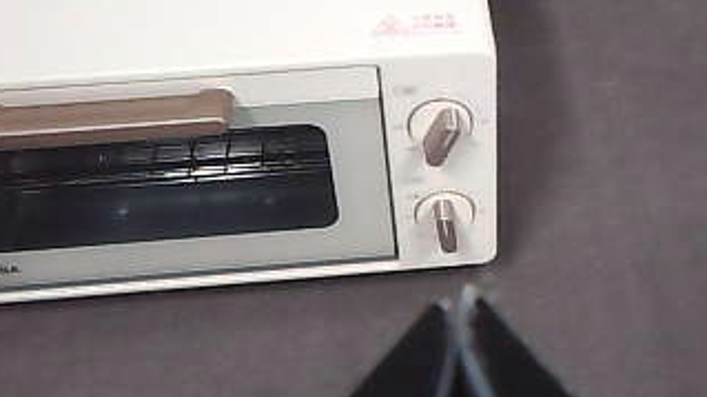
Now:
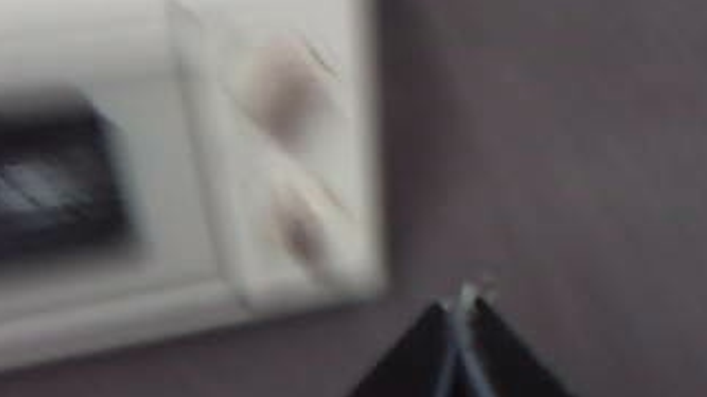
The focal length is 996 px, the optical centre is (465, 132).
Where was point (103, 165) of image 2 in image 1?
[319, 163]
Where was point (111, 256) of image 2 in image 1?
[316, 219]
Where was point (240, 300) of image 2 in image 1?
[397, 255]
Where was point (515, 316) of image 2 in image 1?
[592, 287]
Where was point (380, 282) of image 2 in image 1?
[496, 250]
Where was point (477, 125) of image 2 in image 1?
[583, 131]
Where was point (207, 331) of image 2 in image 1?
[372, 272]
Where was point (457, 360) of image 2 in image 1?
on the gripper
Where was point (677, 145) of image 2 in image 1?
out of view
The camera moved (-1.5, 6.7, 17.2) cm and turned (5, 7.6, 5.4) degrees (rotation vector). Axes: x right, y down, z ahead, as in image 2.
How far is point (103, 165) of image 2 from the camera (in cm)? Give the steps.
Same point in image 1: (319, 163)
Lens distortion: small
Without the rotation = (319, 163) rotated by (-5, -7.6, -5.4) degrees = (187, 273)
Disparity in y = 273 - 165 = 108 px
Pixels from centre = 273 - 132 = 141 px
Depth = (focal length * move down - pixels from centre * move ahead) / disparity = (996 * 6.7 - 141 * 17.2) / 108 = (6673.2 - 2425.2) / 108 = 4248 / 108 = 39.3 cm
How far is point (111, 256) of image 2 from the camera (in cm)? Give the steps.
Same point in image 1: (316, 219)
Lens distortion: small
Without the rotation = (316, 219) rotated by (-5, -7.6, -5.4) degrees = (188, 332)
Disparity in x = 188 - 111 = 77 px
Pixels from centre = 188 - 465 = -277 px
Depth = (focal length * move right - pixels from centre * move ahead) / disparity = (996 * (-1.5) - (-277) * 17.2) / 77 = (-1494 - (-4764.4)) / 77 = 3270.4 / 77 = 42.5 cm
